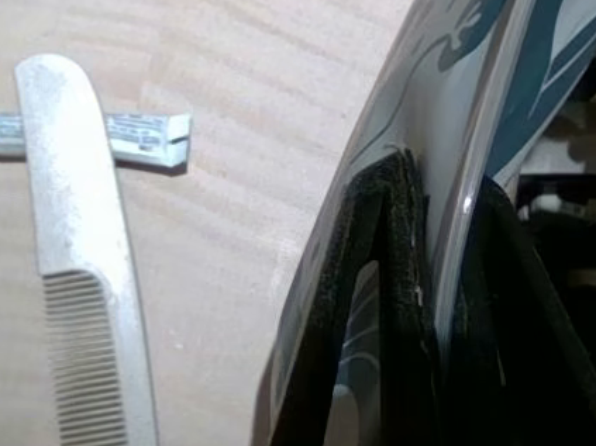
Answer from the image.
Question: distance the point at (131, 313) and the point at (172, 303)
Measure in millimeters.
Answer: 15 mm

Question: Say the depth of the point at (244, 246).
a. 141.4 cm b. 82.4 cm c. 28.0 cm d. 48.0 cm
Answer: c.

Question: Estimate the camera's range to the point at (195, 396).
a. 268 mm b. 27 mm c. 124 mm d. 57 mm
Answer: a.

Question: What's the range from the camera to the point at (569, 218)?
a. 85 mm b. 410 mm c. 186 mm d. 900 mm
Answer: d.

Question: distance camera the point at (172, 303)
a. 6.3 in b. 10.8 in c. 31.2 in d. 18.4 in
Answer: b.

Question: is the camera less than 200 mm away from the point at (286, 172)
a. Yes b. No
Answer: b.

